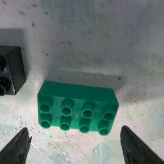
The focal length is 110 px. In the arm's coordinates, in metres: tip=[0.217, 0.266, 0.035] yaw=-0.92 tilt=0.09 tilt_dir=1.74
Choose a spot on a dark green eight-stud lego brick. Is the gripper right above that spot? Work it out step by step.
Dark green eight-stud lego brick: pixel (77, 108)
Where the gripper would land: (73, 127)
Offset right in the image ≈ 0.003 m
Offset up in the image ≈ 0.018 m
Image right, in the arm's axes = (cos(yaw), sin(yaw)) = (cos(-0.92), sin(-0.92)) = (0.606, -0.796)
Image up, in the arm's axes = (-sin(yaw), cos(yaw)) = (0.796, 0.606)
Move = offset right × image right + offset up × image up = 0.003 × (0.606, -0.796) + 0.018 × (0.796, 0.606) = (0.016, 0.009) m
Goal = tip + move = (0.217, 0.266) + (0.016, 0.009) = (0.233, 0.275) m
Length of the move = √(0.016² + 0.009²) = 0.018 m
Lined up (within 0.02 m)? 0.018 < 0.02, so yes
